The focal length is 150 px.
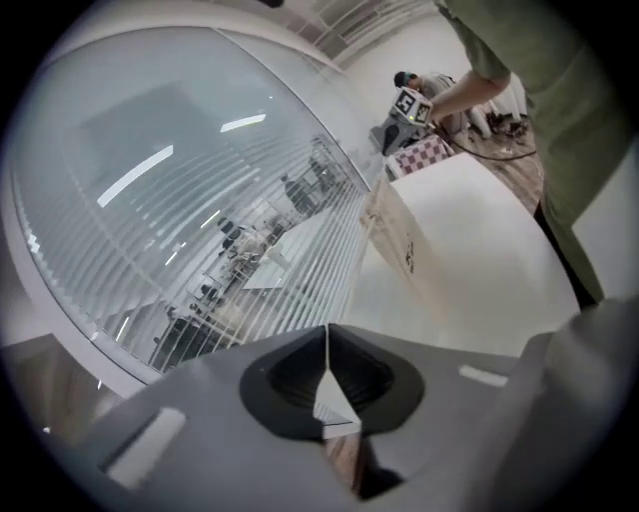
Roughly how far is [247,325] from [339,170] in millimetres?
713

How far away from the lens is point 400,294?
39.1cm

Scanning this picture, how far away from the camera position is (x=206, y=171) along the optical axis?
27.7 centimetres

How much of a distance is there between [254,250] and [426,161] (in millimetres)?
1615

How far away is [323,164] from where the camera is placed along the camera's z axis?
1.936 ft

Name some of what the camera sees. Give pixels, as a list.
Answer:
- bag (401, 239)

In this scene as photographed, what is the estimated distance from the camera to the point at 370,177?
877mm

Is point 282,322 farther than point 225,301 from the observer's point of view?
Yes

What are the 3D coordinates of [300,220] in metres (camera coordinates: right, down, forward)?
(-0.063, -0.101, 0.452)

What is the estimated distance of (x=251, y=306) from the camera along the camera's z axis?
0.994 ft

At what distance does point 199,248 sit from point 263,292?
0.17 meters

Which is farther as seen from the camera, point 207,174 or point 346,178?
point 346,178

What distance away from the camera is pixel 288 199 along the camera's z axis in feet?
1.43

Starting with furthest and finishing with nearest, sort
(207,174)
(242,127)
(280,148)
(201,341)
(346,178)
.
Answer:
(346,178)
(280,148)
(242,127)
(207,174)
(201,341)

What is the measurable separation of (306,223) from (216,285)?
0.998 ft

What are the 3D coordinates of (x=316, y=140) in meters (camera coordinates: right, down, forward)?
(-0.021, -0.508, 0.584)

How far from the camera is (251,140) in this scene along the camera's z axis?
37.1 cm

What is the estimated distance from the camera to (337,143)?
0.69 metres
